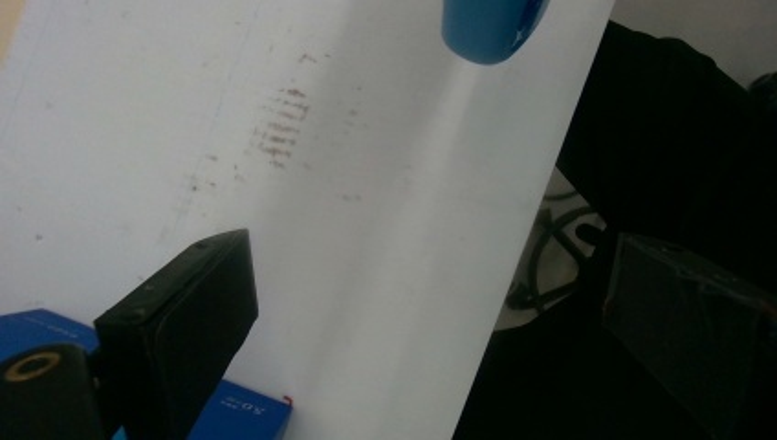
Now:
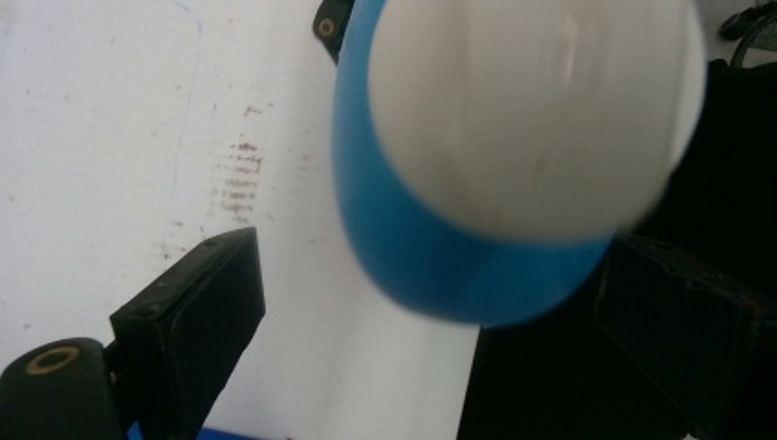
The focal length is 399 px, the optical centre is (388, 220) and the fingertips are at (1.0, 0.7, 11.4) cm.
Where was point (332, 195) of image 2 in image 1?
[374, 154]
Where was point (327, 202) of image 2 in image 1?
[369, 161]
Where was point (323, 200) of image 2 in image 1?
[363, 158]
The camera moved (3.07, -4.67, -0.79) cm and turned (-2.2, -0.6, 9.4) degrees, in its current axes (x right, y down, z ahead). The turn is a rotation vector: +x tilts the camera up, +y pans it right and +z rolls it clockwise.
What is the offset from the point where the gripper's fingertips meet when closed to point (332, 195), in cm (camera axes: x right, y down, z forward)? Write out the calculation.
Same point in image 1: (374, 154)
Lens distortion: small
Without the rotation = (374, 154) rotated by (2.2, 0.6, -9.4) degrees = (366, 141)
Parallax in y = 141 - 195 = -54 px
Pixels from centre = 141 - 220 = -79 px
Depth = (focal length * move down - pixels from centre * move ahead) / parallax = (399 * (-4.67) - (-79) * (-0.79)) / (-54) = (-1863.33 - 62.41) / (-54) = -1925.74 / (-54) = 35.7 cm
Right of the camera = (x - centre x) * depth / focal length = (332 - 388) * 35.7 / 399 = -5.0 cm
Down from the camera = (y - centre y) * depth / focal length = (195 - 220) * 35.7 / 399 = -2.2 cm
Offset = (right, down, depth) - fingertips = (-5.0, -2.2, 35.7) - (1.0, 0.7, 11.4) = (-6.0, -2.9, 24.3) cm
Would closing now pinch that exact spot? no
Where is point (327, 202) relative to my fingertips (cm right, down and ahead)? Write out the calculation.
Same point in image 1: (369, 161)
Lens distortion: small
Without the rotation = (369, 161) rotated by (2.2, 0.6, -9.4) degrees = (362, 149)
Parallax in y = 149 - 202 = -53 px
Pixels from centre = 149 - 220 = -71 px
Depth = (focal length * move down - pixels from centre * move ahead) / parallax = (399 * (-4.67) - (-71) * (-0.79)) / (-53) = (-1863.33 - 56.09) / (-53) = -1919.42 / (-53) = 36.2 cm
Right of the camera = (x - centre x) * depth / focal length = (327 - 388) * 36.2 / 399 = -5.5 cm
Down from the camera = (y - centre y) * depth / focal length = (202 - 220) * 36.2 / 399 = -1.6 cm
Offset = (right, down, depth) - fingertips = (-5.5, -1.6, 36.2) - (1.0, 0.7, 11.4) = (-6.5, -2.3, 24.8) cm
Would closing now pinch that exact spot? no
